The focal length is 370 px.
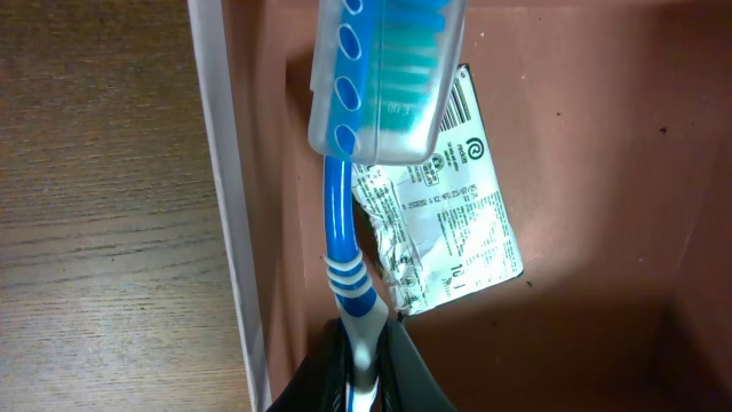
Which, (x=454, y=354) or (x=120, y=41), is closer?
(x=120, y=41)

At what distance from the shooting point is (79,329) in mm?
178

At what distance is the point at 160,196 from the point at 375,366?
0.123m

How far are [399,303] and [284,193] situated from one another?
65mm

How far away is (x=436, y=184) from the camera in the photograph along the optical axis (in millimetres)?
133

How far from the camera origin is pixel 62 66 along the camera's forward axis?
0.455 feet

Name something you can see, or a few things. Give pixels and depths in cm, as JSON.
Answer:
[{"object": "blue toothbrush", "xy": [341, 263], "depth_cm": 8.5}]

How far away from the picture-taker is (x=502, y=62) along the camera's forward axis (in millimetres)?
147

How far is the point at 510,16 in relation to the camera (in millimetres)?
142

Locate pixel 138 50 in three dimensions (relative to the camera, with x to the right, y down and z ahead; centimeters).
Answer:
(-8.6, -5.9, 13.8)

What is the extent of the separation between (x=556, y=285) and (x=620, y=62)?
105 millimetres

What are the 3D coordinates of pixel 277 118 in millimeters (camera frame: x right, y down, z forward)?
(-34, -34, 141)

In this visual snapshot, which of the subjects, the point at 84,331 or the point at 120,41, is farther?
the point at 84,331

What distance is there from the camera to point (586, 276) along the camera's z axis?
18.5 centimetres

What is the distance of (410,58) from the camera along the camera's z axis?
7.7 centimetres

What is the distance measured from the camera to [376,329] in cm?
8.5

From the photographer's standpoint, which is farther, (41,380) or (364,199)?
(41,380)

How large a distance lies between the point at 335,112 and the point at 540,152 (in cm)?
11.7
